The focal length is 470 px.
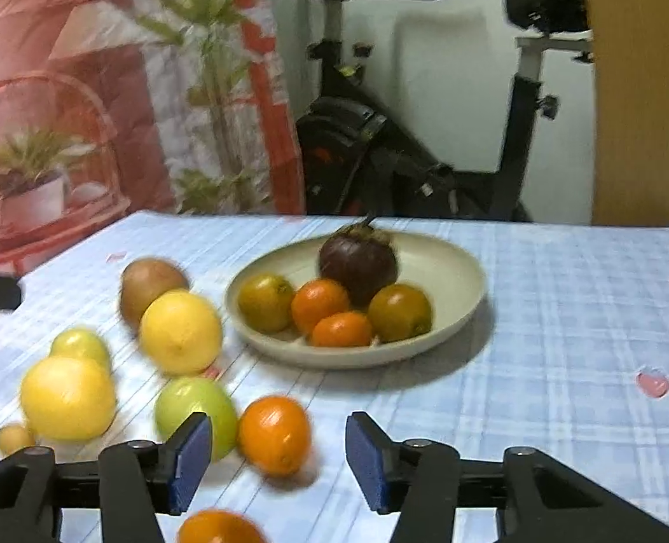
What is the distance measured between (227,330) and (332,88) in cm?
107.1

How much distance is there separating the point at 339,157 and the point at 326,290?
1053 mm

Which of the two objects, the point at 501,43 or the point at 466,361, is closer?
the point at 466,361

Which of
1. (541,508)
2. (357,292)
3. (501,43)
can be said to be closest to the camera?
(541,508)

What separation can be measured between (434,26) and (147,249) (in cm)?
112.4

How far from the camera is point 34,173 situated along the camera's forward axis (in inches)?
32.86

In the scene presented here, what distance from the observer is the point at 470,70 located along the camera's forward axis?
1.239m

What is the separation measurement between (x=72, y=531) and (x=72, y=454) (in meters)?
0.061

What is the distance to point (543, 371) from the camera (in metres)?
0.270

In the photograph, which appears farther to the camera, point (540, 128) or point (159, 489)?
point (540, 128)

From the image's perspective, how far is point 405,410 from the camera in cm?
25.5

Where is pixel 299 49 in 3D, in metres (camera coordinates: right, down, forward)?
(-0.105, -0.787, 1.552)

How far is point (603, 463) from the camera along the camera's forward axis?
0.197 metres

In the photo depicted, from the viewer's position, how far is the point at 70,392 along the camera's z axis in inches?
8.90

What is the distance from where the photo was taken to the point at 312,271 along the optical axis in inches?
16.24

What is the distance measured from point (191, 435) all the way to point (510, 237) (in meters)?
0.420

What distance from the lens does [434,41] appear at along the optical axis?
1.278 meters

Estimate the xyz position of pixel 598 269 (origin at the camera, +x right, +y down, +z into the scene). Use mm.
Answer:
(238, -6, 381)

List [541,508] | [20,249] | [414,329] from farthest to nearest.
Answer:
[20,249] > [414,329] > [541,508]

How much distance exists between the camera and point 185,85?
1.034 meters

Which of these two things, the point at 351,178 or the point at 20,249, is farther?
the point at 351,178

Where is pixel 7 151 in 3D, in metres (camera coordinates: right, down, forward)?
(-0.651, -0.259, 0.778)

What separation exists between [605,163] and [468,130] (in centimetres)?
81.0
